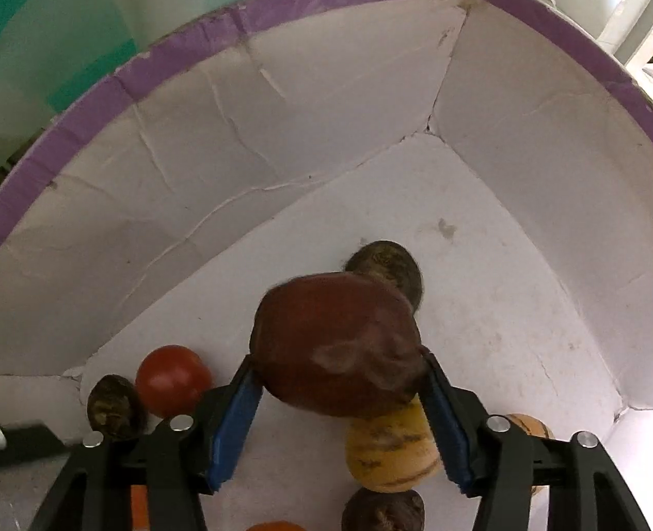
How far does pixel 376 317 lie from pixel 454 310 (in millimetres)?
81

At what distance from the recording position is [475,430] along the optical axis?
0.072 meters

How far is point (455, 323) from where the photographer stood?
6.20 inches

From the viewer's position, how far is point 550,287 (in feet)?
0.522

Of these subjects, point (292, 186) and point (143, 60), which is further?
point (292, 186)

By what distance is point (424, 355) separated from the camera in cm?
10.5

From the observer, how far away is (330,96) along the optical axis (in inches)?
4.95

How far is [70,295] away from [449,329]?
194mm

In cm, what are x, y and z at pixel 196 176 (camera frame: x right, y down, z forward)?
(-5.5, -3.8, 12.2)

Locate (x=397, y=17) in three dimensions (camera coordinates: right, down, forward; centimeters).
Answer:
(2.7, -10.1, 9.7)

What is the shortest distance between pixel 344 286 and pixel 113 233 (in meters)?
0.099

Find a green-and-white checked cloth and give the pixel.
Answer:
(27,6)

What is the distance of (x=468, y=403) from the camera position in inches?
3.34

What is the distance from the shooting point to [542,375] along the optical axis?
145 mm

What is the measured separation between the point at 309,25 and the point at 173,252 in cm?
12.2

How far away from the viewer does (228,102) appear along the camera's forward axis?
0.334ft

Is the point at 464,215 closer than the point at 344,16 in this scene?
No

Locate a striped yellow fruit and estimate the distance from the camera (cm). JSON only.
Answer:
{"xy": [392, 449], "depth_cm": 11.0}

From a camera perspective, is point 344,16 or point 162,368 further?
point 162,368

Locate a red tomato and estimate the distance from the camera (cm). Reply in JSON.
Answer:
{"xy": [173, 378], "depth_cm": 12.9}

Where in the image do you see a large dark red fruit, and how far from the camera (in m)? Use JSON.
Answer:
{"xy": [338, 346], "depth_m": 0.095}
